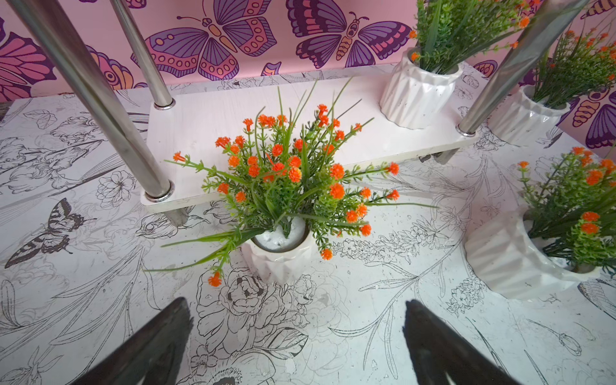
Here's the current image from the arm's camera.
Q: quick check: the rack @ (249, 110) left or right of the tool tip
A: left
Q: Report the depth value at the rack @ (249, 110). Report lengths in centimeters. Just the number.
A: 34.8
